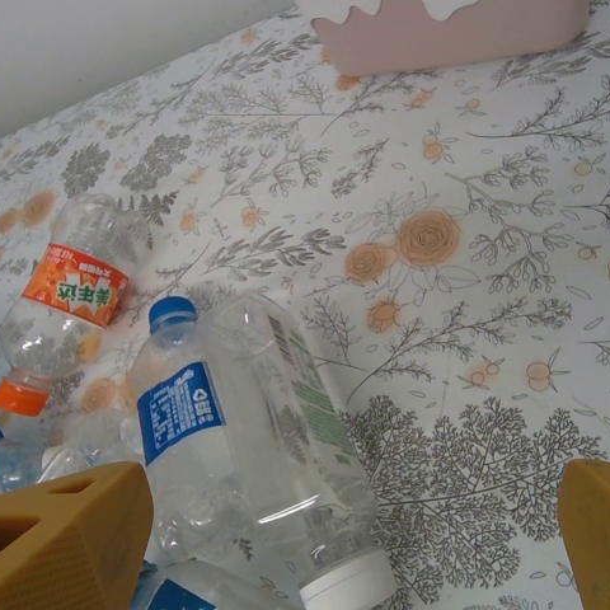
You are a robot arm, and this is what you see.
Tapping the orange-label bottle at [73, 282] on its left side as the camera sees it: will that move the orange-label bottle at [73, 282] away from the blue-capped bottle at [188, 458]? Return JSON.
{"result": "no"}
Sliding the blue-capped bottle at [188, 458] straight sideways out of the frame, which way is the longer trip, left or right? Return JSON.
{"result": "right"}
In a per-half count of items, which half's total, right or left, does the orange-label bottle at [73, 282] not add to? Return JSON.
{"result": "right"}
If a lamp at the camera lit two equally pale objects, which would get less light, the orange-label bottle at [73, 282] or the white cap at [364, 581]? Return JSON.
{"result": "the orange-label bottle"}
